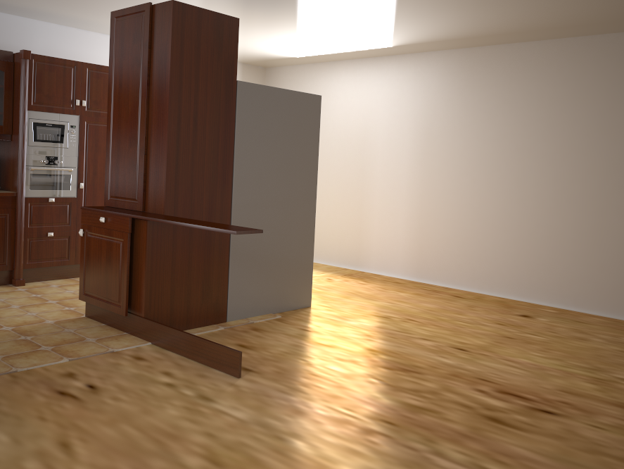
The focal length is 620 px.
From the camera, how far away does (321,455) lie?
259 cm

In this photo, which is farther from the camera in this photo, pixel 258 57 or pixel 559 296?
pixel 258 57

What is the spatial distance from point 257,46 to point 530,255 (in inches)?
141

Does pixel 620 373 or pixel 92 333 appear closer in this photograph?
pixel 620 373

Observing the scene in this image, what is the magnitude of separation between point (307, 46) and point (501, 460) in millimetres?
4950

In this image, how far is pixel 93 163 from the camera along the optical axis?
5914mm

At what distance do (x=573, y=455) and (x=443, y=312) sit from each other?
2.61m

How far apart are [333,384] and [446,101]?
3.90 metres

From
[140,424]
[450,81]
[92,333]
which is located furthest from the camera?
[450,81]

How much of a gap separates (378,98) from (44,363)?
4684 mm

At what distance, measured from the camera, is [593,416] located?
3142 mm

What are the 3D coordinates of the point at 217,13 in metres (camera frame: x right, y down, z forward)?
(-0.65, -1.52, 4.20)

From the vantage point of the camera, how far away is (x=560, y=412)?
3.17 meters

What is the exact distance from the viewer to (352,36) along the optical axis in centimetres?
592

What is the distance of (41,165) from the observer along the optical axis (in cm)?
556

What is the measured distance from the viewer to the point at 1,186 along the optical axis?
222 inches

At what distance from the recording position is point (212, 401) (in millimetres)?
3109

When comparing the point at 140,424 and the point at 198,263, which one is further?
the point at 198,263

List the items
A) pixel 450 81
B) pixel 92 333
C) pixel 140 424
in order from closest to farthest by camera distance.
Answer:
pixel 140 424 → pixel 92 333 → pixel 450 81

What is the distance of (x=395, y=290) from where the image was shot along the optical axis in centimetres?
614

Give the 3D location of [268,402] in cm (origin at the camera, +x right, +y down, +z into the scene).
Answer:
(-21, 82, 312)

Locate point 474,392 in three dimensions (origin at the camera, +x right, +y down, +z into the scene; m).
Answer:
(0.87, 0.85, 3.40)

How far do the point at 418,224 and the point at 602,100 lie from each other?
87.1 inches
